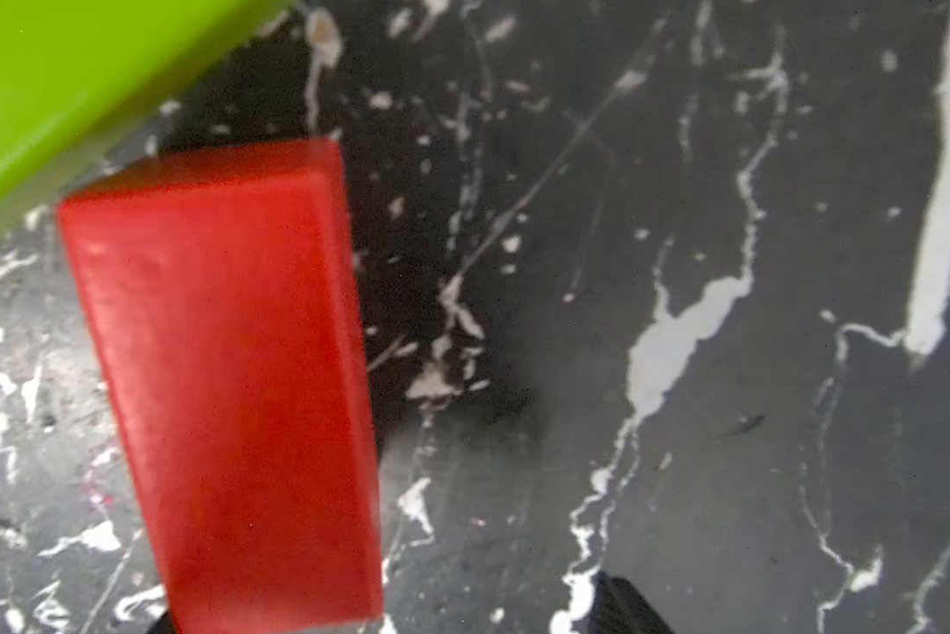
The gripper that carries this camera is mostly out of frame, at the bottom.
- Measure the sideways offset of the red brick at [234, 382] from the jaws.
- left by 2.1 cm
- On the wrist camera, does the arm need to shift up or down to be pointed dead at the red brick at [234, 382]?
- up
